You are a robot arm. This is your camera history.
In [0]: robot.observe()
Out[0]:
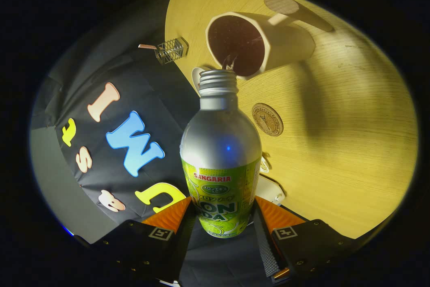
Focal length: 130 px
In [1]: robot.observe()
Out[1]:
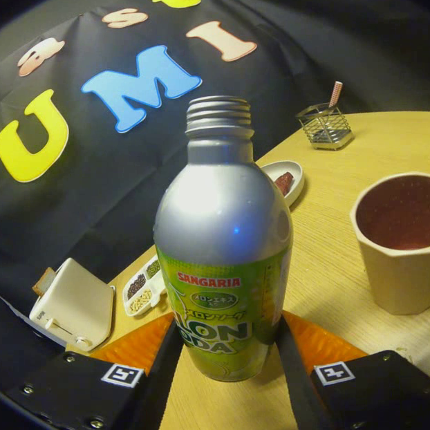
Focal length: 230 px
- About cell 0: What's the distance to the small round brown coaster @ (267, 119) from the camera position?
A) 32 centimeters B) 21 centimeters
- A
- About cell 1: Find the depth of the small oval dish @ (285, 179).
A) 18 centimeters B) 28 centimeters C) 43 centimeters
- C
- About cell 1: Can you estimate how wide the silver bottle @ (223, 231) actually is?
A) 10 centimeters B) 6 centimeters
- B
